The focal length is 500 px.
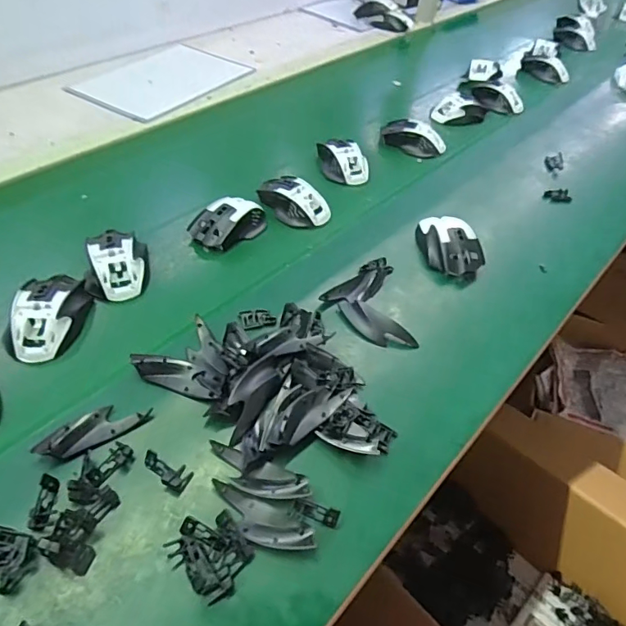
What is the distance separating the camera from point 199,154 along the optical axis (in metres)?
1.071

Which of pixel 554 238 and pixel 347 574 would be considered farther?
pixel 554 238

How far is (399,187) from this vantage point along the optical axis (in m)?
0.778

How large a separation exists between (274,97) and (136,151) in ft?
1.306

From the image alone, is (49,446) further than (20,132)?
No

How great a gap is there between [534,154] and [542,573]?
0.755 metres

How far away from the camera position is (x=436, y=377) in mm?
557

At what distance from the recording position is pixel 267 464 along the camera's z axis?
46.2 cm

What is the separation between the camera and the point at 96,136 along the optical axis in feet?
2.565

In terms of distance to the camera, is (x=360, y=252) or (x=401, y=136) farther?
(x=401, y=136)

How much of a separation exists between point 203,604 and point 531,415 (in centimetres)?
94.2

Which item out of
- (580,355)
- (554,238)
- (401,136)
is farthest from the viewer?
(580,355)

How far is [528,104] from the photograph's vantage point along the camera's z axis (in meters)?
1.021

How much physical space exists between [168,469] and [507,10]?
4.873ft

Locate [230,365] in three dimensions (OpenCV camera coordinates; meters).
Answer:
(-0.086, 0.055, 0.517)

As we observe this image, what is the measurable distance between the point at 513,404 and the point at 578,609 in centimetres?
41.4

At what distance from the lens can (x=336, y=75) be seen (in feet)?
3.991

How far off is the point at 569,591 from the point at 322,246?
76.1cm

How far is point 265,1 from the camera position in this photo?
1167 millimetres

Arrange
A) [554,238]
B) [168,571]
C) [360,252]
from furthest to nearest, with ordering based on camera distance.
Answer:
[554,238]
[360,252]
[168,571]

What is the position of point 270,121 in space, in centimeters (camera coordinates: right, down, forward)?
(-10.0, -45.5, 118.3)

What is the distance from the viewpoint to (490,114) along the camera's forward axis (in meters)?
0.948

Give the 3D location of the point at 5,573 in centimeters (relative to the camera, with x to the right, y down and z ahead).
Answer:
(-23.3, 19.7, 37.7)
